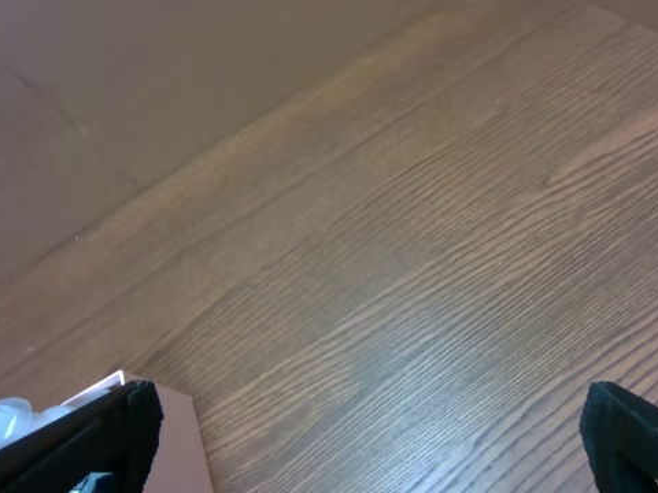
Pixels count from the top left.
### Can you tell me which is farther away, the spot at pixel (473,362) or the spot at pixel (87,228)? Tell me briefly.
The spot at pixel (87,228), I'd say.

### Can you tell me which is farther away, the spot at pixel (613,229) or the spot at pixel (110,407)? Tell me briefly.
The spot at pixel (613,229), I'd say.

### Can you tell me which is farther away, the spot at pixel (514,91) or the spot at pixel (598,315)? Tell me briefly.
The spot at pixel (514,91), I'd say.

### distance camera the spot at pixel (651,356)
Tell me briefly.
It's roughly 347 millimeters from the lens.

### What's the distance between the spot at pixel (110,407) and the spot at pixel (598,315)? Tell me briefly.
They're about 409 millimeters apart.

